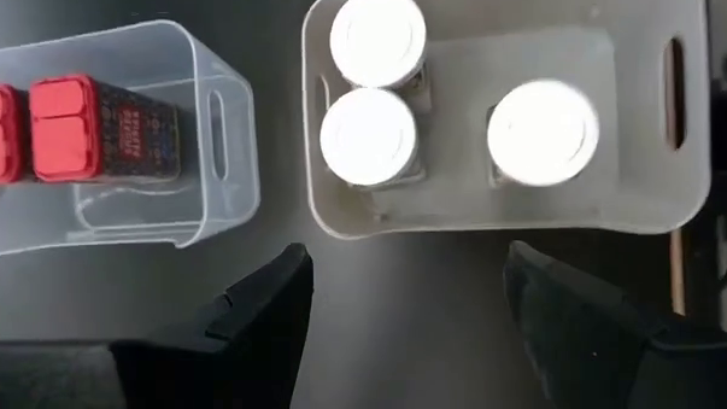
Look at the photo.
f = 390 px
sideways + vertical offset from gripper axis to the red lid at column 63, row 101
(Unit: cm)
20.5 centimeters to the left and 2.8 centimeters up
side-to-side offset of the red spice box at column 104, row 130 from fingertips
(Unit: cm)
18.6 centimeters to the left
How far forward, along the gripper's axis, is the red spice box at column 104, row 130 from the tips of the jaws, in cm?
15.6 centimeters
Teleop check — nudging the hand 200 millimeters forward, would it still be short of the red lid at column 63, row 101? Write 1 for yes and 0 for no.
0
